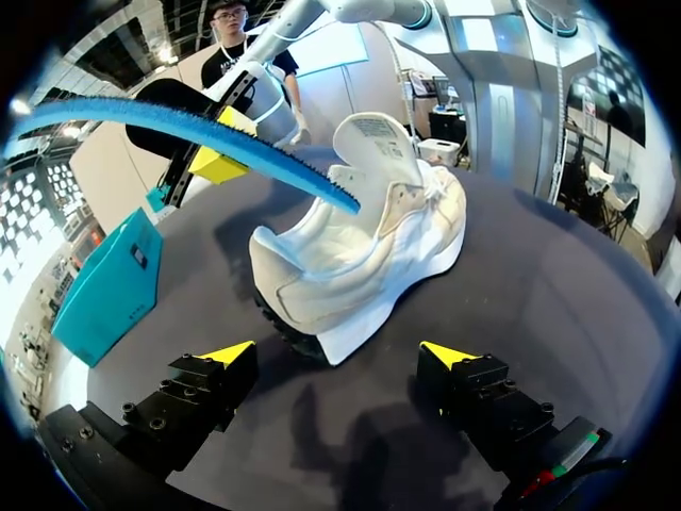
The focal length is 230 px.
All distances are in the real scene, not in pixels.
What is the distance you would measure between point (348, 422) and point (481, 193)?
0.384m

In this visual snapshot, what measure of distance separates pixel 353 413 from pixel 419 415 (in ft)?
0.173

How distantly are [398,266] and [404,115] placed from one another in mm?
3120

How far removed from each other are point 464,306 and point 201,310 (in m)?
0.337

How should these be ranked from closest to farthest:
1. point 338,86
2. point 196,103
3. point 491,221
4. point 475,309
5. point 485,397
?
point 485,397, point 196,103, point 475,309, point 491,221, point 338,86

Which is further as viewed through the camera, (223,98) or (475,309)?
(475,309)

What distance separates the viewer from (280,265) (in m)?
0.135

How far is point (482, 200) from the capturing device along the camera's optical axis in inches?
12.01

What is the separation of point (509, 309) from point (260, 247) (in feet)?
0.753

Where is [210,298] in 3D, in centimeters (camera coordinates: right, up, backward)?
(-19.2, -5.7, -29.4)

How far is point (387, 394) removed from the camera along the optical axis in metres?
0.157

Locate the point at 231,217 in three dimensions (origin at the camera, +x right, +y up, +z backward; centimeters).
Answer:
(-25.5, 10.2, -48.6)

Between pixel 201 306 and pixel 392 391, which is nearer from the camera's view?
pixel 392 391

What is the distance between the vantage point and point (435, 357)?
8.8cm

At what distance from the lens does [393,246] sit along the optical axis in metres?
0.158

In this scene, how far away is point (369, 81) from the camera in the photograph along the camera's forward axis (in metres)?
1.969

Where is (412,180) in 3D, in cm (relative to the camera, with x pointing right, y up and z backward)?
(6.1, 6.6, -17.0)

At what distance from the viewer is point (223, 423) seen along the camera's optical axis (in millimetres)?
61

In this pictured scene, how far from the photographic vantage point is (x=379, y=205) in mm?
218

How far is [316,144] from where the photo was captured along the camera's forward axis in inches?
84.63

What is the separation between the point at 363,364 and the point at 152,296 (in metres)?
0.414

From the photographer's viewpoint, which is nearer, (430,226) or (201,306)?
(430,226)

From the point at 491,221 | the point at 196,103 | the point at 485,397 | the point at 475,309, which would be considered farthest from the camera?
the point at 491,221
